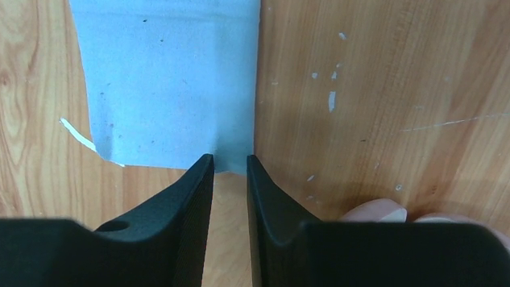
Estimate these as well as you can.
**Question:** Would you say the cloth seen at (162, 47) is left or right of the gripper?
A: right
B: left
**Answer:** B: left

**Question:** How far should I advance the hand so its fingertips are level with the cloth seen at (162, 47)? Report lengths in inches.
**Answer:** 1.0 inches

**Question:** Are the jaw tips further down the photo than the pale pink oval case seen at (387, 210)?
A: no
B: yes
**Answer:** A: no

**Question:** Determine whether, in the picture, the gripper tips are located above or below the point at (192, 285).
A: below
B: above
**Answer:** B: above

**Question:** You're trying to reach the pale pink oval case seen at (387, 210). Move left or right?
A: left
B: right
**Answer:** B: right

